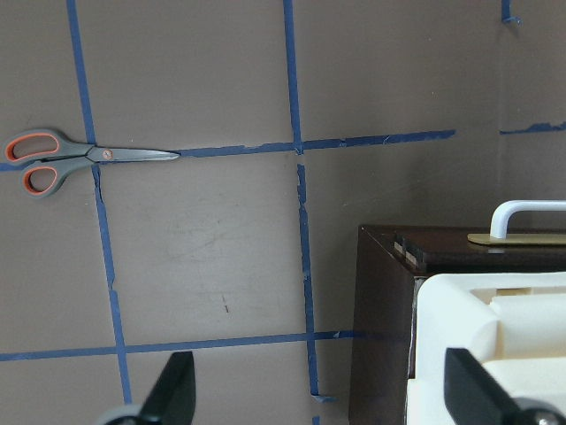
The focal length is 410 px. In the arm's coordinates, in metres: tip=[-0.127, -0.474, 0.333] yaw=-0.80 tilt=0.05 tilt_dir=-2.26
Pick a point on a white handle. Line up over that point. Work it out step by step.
White handle: pixel (508, 208)
Going straight down, the gripper lands at: (294, 218)
Gap right in the picture ≈ 0.171 m
Gap up in the picture ≈ 0.032 m
Picture right, in the arm's axes = (cos(yaw), sin(yaw)) = (cos(-0.80), sin(-0.80)) = (0.697, -0.717)
Picture up, in the arm's axes = (-sin(yaw), cos(yaw)) = (0.717, 0.697)
Move = gap right × picture right + gap up × picture up = 0.171 × (0.697, -0.717) + 0.032 × (0.717, 0.697) = (0.142, -0.100) m
Target = tip + move = (-0.127, -0.474) + (0.142, -0.100) = (0.015, -0.574) m
Distance to move = √(0.142² + (-0.100)²) = 0.174 m
Lined up before the move (within 0.02 m)? 0.174 ≥ 0.02, so no
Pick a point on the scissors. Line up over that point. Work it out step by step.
Scissors: pixel (64, 155)
Going straight down, the gripper lands at: (294, 218)
Gap right in the picture ≈ -0.270 m
Gap up in the picture ≈ 0.080 m
Picture right, in the arm's axes = (cos(yaw), sin(yaw)) = (cos(-0.80), sin(-0.80)) = (0.697, -0.717)
Picture up, in the arm's axes = (-sin(yaw), cos(yaw)) = (0.717, 0.697)
Move = gap right × picture right + gap up × picture up = -0.270 × (0.697, -0.717) + 0.080 × (0.717, 0.697) = (-0.131, 0.249) m
Target = tip + move = (-0.127, -0.474) + (-0.131, 0.249) = (-0.258, -0.225) m
Distance to move = √((-0.131)² + 0.249²) = 0.281 m
Lined up before the move (within 0.02 m)? 0.281 ≥ 0.02, so no
